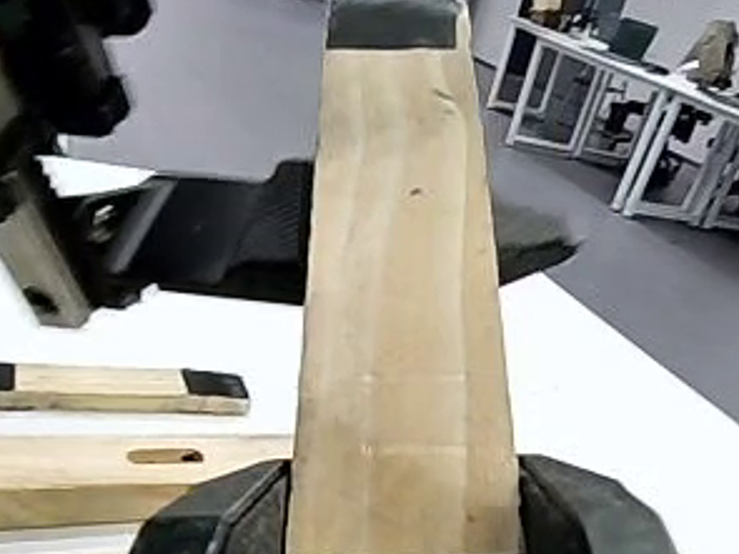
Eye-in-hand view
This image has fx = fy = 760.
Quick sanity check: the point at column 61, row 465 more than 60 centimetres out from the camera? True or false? False
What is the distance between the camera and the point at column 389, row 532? About 9.0 centimetres
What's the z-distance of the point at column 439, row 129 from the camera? About 14.9 centimetres
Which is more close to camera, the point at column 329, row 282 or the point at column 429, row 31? The point at column 329, row 282
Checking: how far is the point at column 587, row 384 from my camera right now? About 51.8 centimetres
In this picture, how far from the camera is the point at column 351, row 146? About 14.7 centimetres
